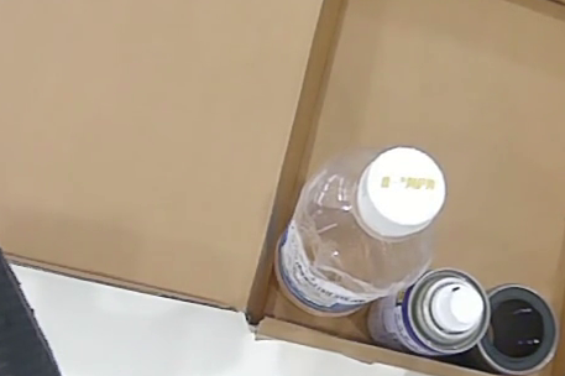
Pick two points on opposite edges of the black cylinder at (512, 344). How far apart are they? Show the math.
Physical size ≈ 5.2 cm
Endpoints: (500, 375), (534, 292)
Size in the image = sqrt((534 - 500)^2 + (375 - 292)^2) = 90 px
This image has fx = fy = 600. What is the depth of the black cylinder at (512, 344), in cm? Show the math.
Distance = focal length * physical size / size in the image = 600 * 5.2 / 90 = 34.7 cm
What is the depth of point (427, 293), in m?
0.302
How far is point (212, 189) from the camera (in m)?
0.327
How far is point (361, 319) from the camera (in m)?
0.389
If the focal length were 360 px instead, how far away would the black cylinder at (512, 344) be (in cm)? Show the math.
Distance = focal length * physical size / size in the image = 360 * 5.2 / 90 = 20.8 cm
